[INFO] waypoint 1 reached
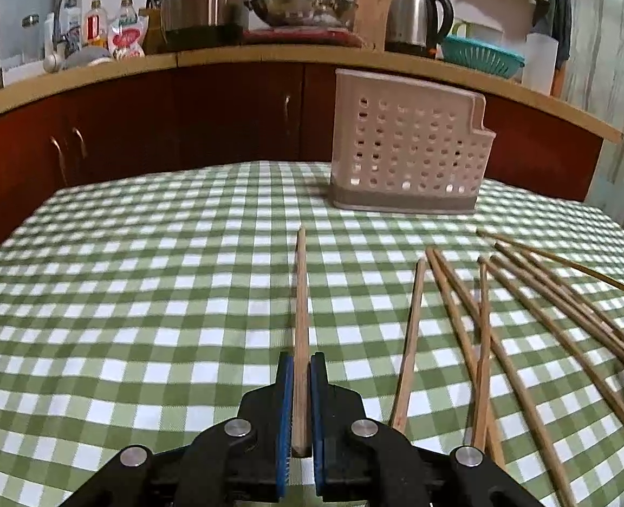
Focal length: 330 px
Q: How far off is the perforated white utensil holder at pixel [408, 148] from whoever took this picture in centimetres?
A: 32.1 cm
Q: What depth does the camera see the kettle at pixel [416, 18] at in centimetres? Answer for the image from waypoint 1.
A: 70.2 cm
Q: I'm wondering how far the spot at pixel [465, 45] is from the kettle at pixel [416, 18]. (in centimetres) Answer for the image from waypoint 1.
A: 17.2 cm
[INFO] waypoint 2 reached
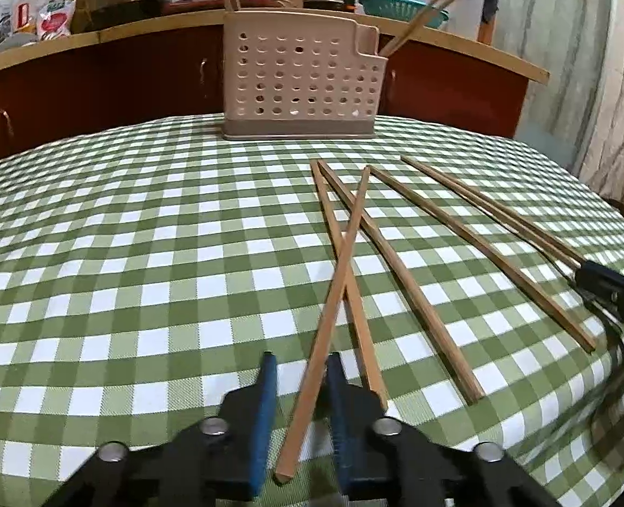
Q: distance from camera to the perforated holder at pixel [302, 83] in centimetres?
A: 32.6 cm
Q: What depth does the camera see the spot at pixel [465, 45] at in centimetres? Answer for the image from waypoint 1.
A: 75.7 cm
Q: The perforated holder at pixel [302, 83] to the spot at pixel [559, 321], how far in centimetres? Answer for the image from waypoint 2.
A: 31.9 cm
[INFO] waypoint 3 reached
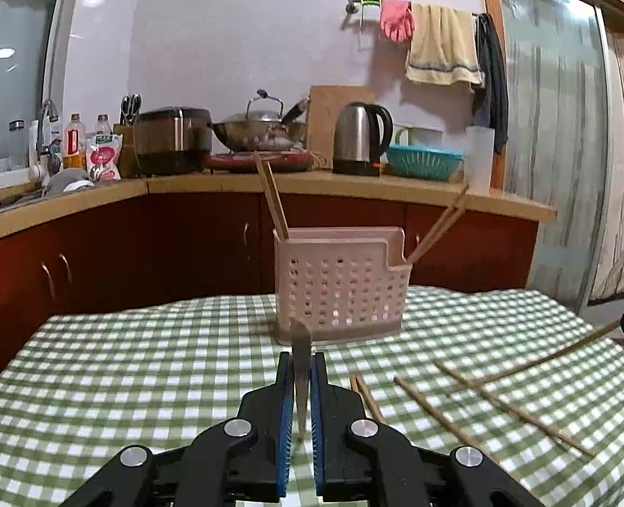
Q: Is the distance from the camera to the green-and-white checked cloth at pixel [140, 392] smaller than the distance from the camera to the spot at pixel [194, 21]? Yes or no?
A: yes
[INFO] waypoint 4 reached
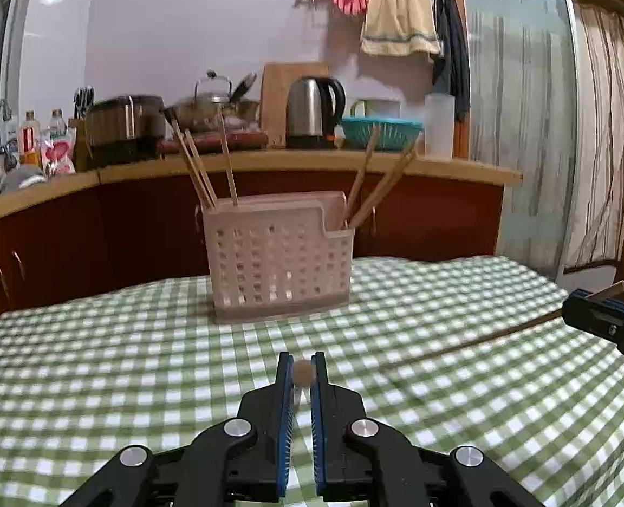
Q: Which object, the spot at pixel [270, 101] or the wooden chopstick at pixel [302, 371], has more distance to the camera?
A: the spot at pixel [270, 101]
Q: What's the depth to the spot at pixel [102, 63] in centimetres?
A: 120.3 cm
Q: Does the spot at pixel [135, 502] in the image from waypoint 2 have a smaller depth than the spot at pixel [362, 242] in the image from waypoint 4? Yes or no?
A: yes
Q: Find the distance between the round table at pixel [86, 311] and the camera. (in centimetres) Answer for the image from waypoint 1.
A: 20.3 cm
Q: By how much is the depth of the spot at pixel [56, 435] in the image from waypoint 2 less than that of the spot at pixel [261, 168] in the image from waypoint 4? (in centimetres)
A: 66.9 cm
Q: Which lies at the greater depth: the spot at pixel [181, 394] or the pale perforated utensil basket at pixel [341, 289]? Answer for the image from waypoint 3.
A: the pale perforated utensil basket at pixel [341, 289]
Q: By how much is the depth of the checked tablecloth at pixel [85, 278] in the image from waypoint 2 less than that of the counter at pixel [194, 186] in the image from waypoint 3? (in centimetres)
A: 69.9 cm
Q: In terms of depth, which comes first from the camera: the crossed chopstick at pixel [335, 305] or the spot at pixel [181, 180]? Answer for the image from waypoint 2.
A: the crossed chopstick at pixel [335, 305]
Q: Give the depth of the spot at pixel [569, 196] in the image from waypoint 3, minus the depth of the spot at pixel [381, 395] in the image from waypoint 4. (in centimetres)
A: 108.4 cm
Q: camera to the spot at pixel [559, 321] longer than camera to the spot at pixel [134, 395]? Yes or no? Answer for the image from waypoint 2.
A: yes
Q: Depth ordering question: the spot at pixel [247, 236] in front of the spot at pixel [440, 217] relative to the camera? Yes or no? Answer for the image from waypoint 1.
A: yes
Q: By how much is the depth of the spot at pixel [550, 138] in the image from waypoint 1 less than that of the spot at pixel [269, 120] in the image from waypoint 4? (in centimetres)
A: 62.2 cm
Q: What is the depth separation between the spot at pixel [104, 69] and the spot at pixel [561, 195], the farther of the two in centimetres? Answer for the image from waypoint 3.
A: 19.6 cm
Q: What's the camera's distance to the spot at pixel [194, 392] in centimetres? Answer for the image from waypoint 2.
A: 11.5 cm
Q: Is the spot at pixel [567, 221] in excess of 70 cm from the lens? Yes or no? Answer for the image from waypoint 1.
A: no
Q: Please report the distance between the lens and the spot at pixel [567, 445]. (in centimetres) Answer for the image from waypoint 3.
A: 23.0 cm
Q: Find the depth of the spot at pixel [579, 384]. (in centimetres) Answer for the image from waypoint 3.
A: 32.5 cm
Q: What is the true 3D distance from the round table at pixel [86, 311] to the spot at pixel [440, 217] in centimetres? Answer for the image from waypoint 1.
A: 36.2 cm
